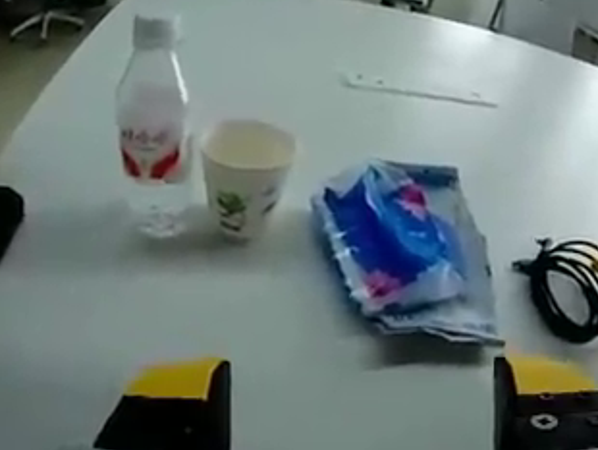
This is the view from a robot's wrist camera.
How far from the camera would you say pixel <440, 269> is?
11.2 inches
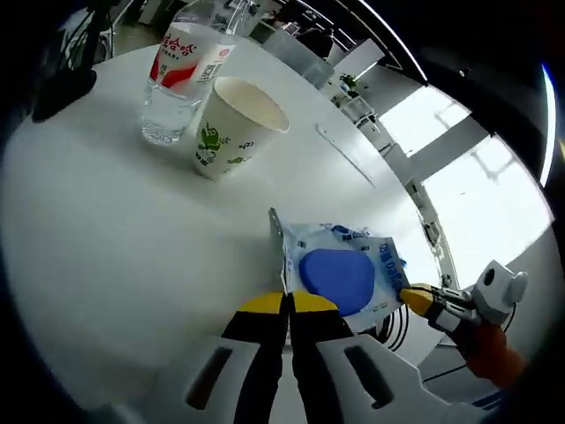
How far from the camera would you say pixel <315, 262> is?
7.1 inches
